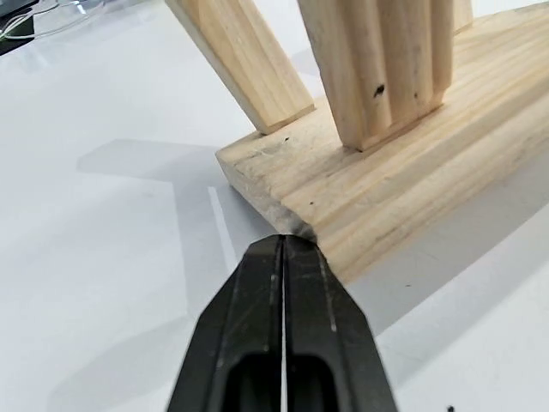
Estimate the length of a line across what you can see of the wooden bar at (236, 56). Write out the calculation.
Real span ≈ 3.4 cm
Edges: (216, 71), (271, 32)
Span in pixels = √((271 - 216)² + (71 - 32)²) = 67 px
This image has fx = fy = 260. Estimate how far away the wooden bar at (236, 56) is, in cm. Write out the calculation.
Distance = focal length · real span / span in pixels = 260 · 3.4 / 67 = 13.2 cm
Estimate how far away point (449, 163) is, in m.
0.089
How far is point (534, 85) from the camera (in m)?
0.099
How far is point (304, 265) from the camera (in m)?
0.072
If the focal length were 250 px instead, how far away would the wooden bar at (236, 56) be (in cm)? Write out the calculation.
Distance = focal length · real span / span in pixels = 250 · 3.4 / 67 = 12.7 cm
